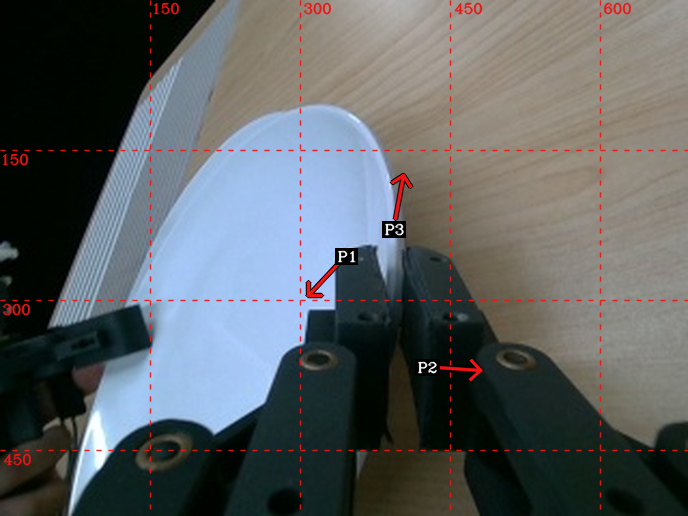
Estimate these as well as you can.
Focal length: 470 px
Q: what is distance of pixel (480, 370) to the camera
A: roughly 6.8cm
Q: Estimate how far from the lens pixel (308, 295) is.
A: roughly 18.3cm
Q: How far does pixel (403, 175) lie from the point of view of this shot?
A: roughly 19.0cm
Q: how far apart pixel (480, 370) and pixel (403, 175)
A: roughly 13.2cm
